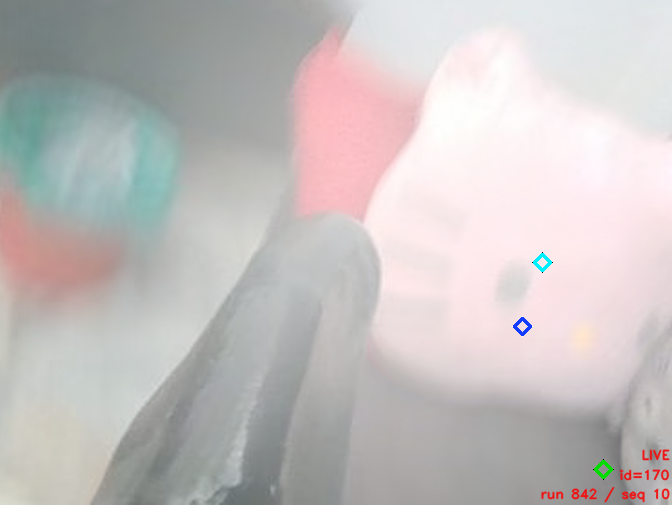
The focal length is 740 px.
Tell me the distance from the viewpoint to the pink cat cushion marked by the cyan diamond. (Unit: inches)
26.8
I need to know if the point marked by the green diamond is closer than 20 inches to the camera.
No
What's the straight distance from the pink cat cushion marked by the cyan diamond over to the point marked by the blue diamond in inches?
2.5
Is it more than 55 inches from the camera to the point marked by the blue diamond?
No
